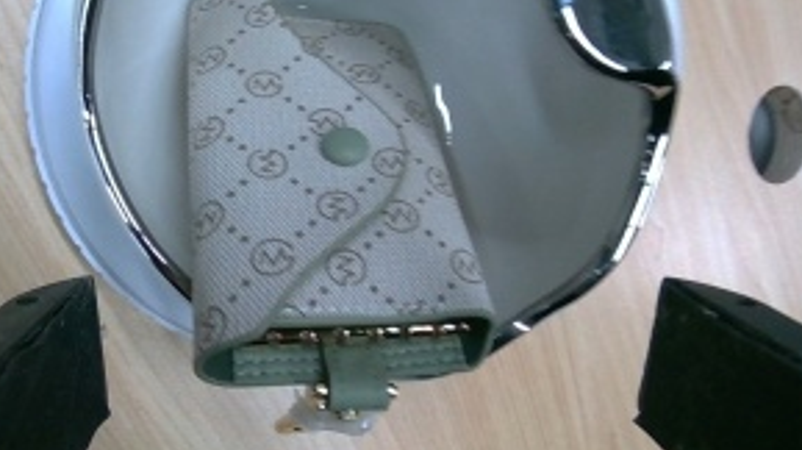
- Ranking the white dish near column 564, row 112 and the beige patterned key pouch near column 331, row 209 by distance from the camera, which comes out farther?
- The white dish is the more distant one.
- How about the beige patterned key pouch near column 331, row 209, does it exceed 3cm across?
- Yes.
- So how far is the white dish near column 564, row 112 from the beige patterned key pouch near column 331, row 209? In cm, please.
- That's roughly 6.8cm.
